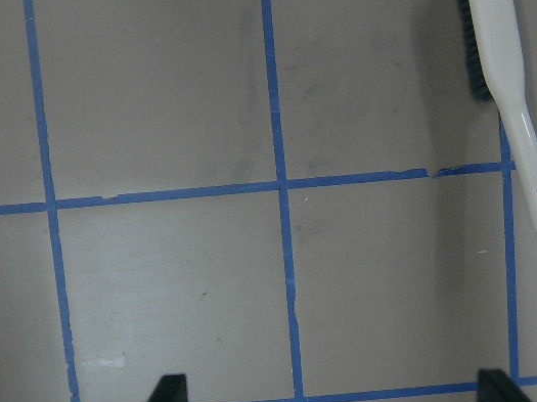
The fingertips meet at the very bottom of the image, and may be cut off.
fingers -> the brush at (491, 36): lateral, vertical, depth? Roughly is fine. Right by 172 mm; up by 195 mm; forward by 302 mm
